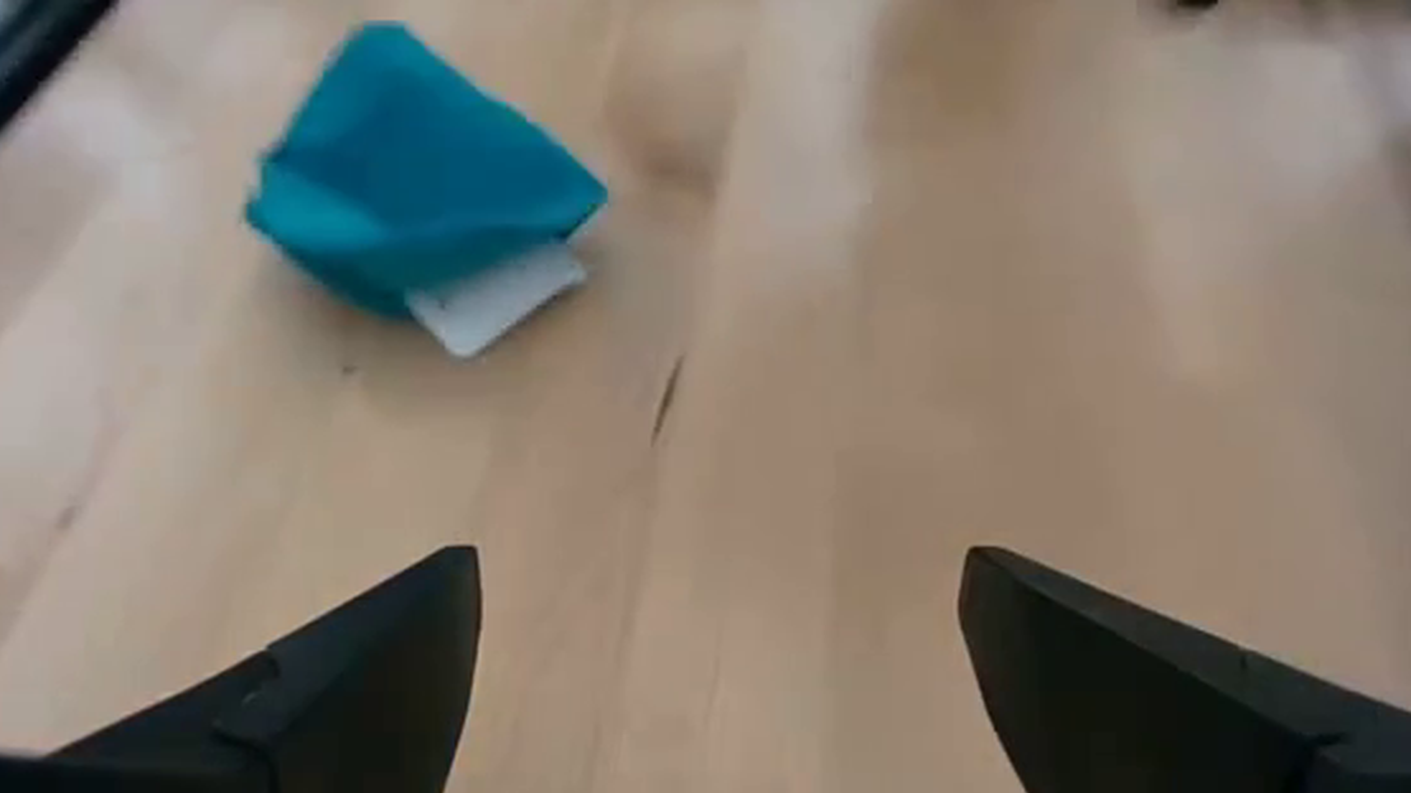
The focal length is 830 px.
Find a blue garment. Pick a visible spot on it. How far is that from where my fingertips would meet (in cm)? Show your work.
Where the fingertips would meet: pixel (724, 596), depth ≈ 10.9 cm
Blue garment: pixel (420, 186), depth ≈ 23.2 cm
Forward = object depth − fingertip depth = 23.2 − 10.9 = 12.3 cm
Right of the fingertips ≈ -7.4 cm
Down from the fingertips ≈ -9.5 cm
Total distance = √(forward² + right² + down²) = √(12.3² + (-7.4)² + (-9.5)²) = 17.2 cm
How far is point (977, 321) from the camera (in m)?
0.276
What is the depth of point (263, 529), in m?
0.222
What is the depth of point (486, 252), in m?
0.247
